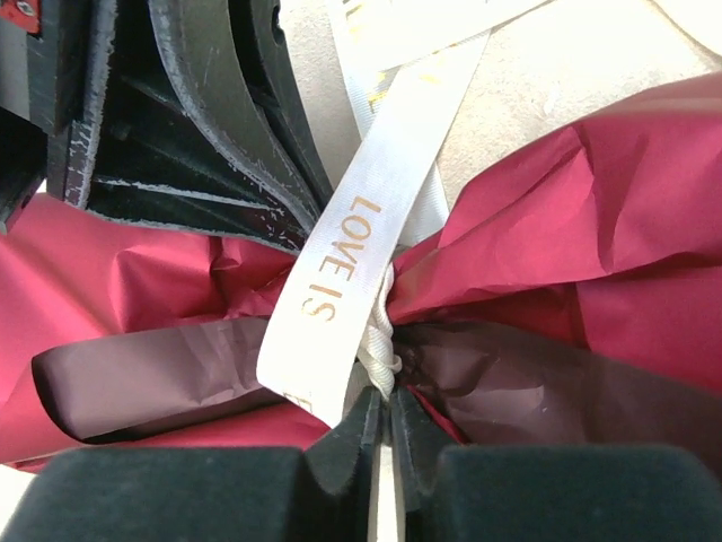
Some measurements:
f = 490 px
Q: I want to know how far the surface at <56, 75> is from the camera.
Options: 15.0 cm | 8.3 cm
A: 8.3 cm
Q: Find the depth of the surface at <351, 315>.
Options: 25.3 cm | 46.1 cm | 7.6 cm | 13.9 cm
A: 13.9 cm
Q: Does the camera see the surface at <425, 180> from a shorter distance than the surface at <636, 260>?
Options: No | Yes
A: No
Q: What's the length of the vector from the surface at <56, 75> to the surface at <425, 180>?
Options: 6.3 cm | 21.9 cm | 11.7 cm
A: 11.7 cm
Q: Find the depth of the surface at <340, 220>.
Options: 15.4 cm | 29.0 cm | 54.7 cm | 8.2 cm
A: 15.4 cm
